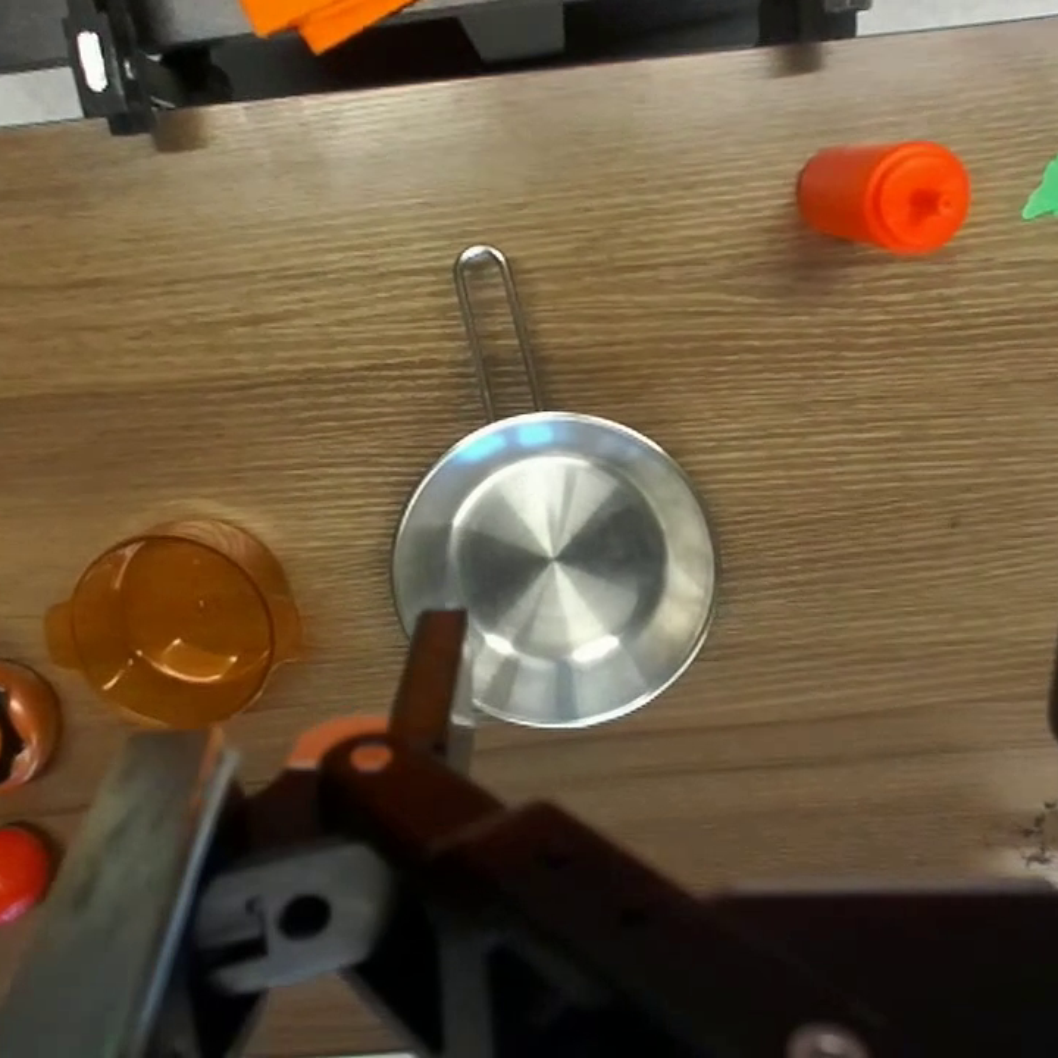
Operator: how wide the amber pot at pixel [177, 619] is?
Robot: Roughly 8.8cm.
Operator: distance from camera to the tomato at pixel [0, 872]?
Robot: Roughly 47.8cm.
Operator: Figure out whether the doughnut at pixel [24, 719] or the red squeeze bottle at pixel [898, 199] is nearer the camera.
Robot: The red squeeze bottle.
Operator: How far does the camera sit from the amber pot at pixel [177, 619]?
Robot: Roughly 47.1cm.
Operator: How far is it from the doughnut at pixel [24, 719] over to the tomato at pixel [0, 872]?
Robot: Roughly 7.2cm.
